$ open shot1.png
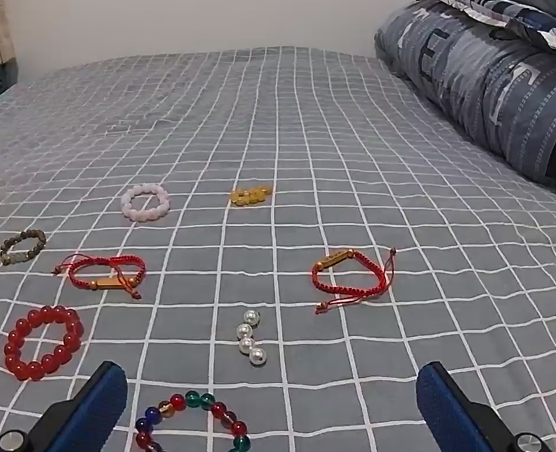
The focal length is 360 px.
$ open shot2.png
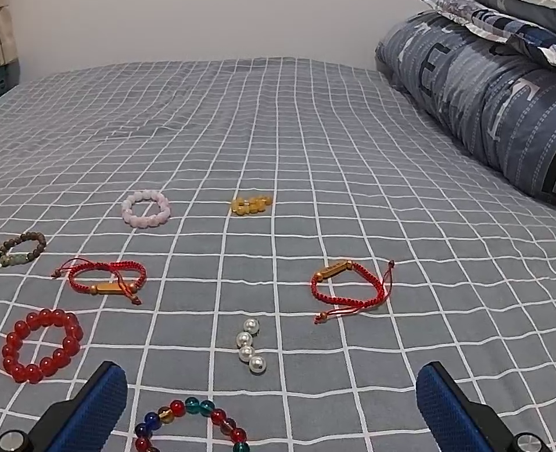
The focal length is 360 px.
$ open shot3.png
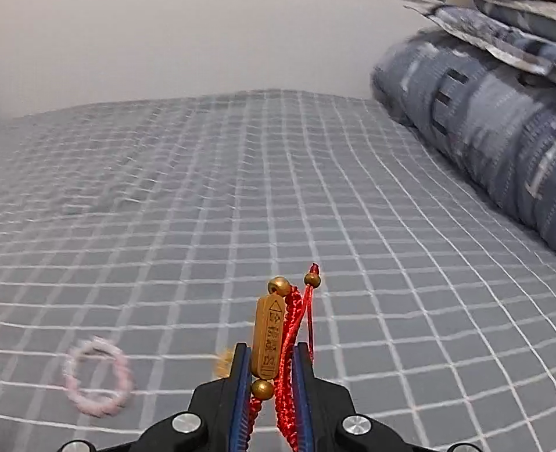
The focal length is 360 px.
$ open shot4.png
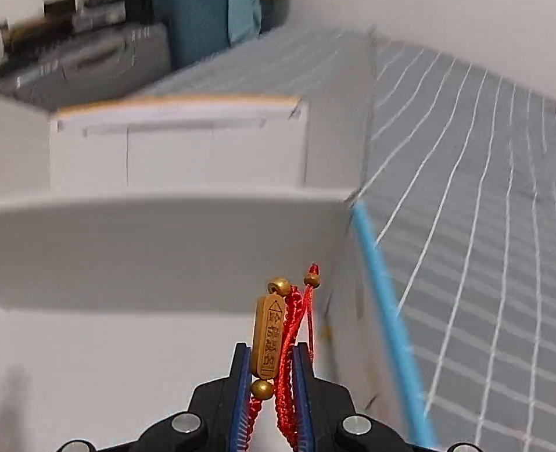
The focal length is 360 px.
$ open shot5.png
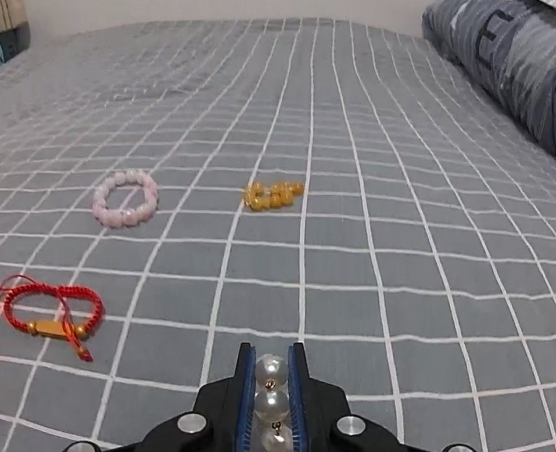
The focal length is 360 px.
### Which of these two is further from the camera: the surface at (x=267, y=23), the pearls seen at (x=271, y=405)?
the surface at (x=267, y=23)

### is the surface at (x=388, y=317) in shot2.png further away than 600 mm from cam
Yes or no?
no

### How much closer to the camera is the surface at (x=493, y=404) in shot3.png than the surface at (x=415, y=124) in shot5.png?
278 mm

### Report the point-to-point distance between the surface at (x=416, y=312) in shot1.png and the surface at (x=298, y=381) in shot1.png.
approx. 122 mm

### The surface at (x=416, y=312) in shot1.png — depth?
approx. 279 mm

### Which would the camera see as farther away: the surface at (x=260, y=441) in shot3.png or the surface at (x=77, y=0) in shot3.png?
the surface at (x=77, y=0) in shot3.png

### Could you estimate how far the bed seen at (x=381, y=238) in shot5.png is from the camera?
approx. 261 mm

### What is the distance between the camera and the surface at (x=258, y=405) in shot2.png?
approx. 210 mm

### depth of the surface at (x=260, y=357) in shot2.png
approx. 235 mm

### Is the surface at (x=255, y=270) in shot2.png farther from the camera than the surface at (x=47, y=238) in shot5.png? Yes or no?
yes

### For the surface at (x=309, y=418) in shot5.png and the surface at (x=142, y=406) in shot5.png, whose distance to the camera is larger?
the surface at (x=142, y=406) in shot5.png

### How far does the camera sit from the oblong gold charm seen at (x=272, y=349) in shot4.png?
approx. 117 mm

